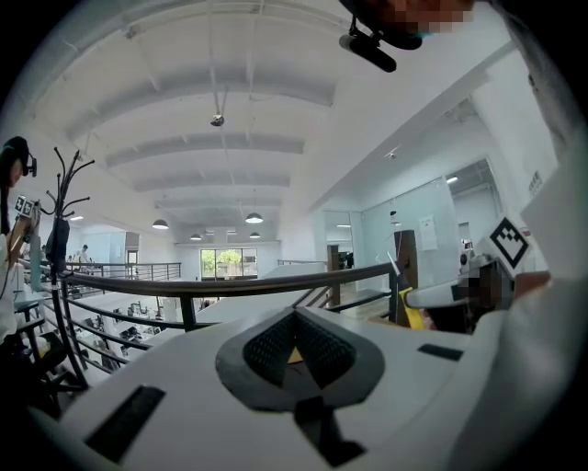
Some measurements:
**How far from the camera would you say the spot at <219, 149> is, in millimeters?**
About 2887 mm.

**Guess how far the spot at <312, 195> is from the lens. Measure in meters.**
About 2.890 m.

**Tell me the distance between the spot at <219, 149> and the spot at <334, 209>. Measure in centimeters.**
About 359.3 cm.

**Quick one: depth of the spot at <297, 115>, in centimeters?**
About 226.1 cm.

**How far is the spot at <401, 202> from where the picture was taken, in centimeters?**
About 278.0 cm.

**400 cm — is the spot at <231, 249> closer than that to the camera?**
No.

